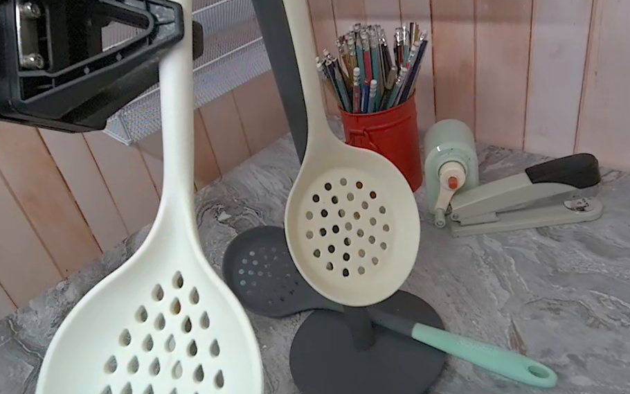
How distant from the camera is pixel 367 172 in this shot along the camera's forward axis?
32.1 cm

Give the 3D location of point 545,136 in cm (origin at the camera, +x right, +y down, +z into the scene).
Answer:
(30.6, -7.5, 63.3)

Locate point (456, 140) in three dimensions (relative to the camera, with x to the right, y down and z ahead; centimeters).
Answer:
(15.3, -5.7, 51.3)

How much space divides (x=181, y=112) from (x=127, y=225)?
23.84 inches

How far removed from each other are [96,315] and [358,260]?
0.18m

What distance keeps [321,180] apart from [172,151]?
12.3 cm

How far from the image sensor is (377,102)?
1.788ft

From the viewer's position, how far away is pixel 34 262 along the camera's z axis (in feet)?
2.20

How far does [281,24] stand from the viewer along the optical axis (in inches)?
10.20

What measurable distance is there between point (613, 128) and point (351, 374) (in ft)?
1.40

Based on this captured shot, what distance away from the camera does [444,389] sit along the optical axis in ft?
1.23

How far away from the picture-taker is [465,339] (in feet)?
1.27

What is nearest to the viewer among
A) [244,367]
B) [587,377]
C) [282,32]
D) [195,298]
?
[244,367]

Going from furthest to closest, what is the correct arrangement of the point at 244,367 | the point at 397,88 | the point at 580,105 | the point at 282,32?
the point at 580,105 → the point at 397,88 → the point at 282,32 → the point at 244,367

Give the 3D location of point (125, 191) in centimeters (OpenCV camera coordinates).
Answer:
(-30.8, -0.8, 74.1)

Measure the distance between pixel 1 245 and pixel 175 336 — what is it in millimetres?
583

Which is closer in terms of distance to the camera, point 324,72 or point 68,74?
point 68,74

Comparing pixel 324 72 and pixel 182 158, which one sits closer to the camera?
pixel 182 158

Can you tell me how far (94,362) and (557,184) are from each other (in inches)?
17.86

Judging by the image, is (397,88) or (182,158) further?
(397,88)

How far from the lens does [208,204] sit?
2.319 ft

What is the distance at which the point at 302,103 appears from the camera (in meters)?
0.29

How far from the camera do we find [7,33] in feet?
0.65
